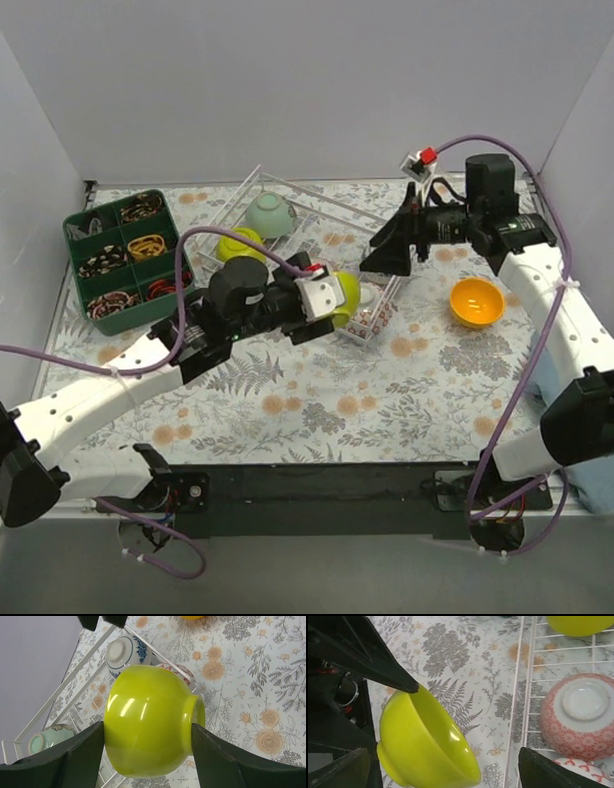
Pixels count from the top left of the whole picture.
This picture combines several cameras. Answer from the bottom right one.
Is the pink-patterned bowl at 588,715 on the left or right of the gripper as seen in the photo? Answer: right
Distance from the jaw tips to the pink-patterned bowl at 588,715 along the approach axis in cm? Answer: 11.7
